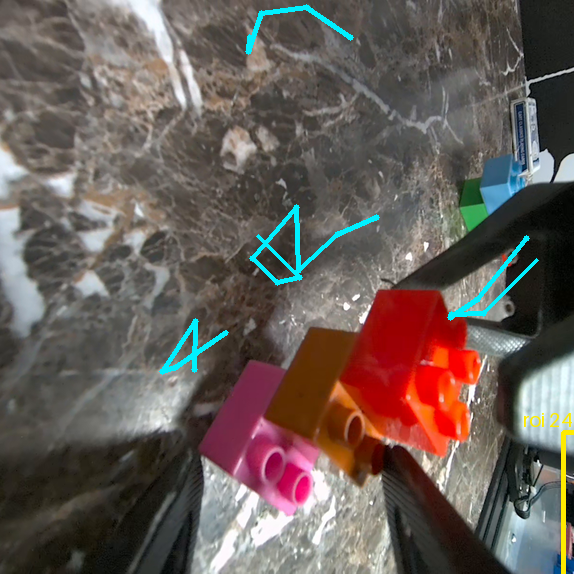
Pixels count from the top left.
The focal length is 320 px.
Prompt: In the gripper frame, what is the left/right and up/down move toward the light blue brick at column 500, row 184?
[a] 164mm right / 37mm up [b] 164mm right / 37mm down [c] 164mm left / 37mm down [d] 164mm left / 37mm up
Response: a

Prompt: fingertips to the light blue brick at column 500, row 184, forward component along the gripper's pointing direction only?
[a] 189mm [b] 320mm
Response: a

